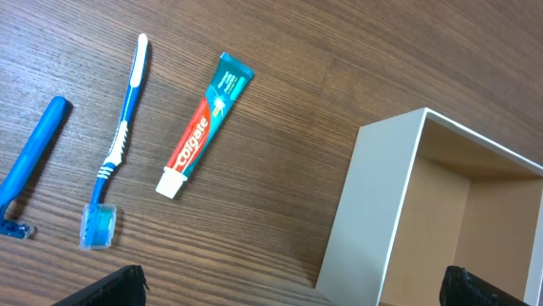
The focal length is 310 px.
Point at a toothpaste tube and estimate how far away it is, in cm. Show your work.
Location: (234, 74)
Edge pixels: (170, 198), (238, 62)
Apparent size = √((238 - 170)² + (198 - 62)²) = 152 px
Physical size ≈ 14.4 cm
Depth = focal length · physical size / apparent size = 310 · 14.4 / 152 = 29.4 cm
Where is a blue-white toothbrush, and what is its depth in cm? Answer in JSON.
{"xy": [99, 218], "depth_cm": 24.6}
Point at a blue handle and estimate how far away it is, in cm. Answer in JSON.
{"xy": [12, 185], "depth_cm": 22.7}
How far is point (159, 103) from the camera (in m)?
0.278
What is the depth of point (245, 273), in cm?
29.9
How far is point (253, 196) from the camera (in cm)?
30.5
